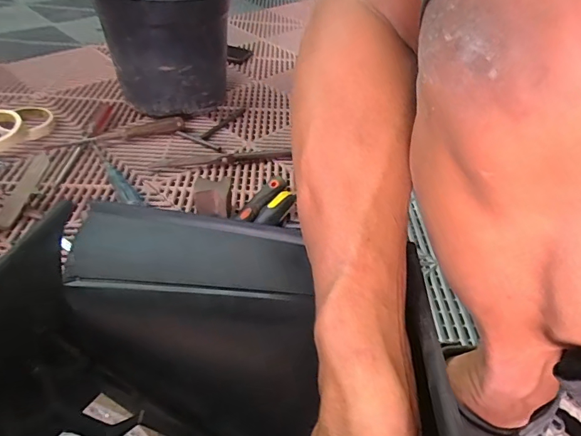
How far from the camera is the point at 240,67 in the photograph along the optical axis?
3.548ft

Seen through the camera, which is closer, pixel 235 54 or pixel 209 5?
pixel 209 5

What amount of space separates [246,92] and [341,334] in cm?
86.3

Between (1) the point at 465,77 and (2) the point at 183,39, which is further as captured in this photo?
(2) the point at 183,39

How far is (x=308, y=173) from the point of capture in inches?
8.74

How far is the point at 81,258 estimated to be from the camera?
0.803ft

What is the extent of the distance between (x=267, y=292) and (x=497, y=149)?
15.5cm

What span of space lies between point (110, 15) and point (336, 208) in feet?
2.286

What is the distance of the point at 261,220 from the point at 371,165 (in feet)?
1.336

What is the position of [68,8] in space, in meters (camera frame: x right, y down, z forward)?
(-0.697, -0.660, 1.377)

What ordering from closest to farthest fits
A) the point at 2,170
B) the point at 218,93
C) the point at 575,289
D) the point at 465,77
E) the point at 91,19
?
the point at 465,77
the point at 575,289
the point at 2,170
the point at 218,93
the point at 91,19

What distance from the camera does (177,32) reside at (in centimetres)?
76.3

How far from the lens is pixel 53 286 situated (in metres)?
0.228

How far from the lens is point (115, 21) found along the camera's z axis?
0.736 metres

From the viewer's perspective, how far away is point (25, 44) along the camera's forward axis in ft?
3.844

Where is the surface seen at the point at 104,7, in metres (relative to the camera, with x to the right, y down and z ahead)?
(-0.306, -0.348, 0.722)

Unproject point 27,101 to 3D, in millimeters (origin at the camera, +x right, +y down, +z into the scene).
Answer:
(-537, -240, 903)

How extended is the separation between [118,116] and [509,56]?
2.898 ft

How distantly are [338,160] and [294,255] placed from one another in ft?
0.240

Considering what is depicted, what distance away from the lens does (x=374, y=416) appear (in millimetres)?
166

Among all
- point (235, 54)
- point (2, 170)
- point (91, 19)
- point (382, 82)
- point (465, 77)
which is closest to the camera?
point (465, 77)

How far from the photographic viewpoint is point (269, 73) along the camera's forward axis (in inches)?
42.44

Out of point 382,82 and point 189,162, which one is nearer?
point 382,82
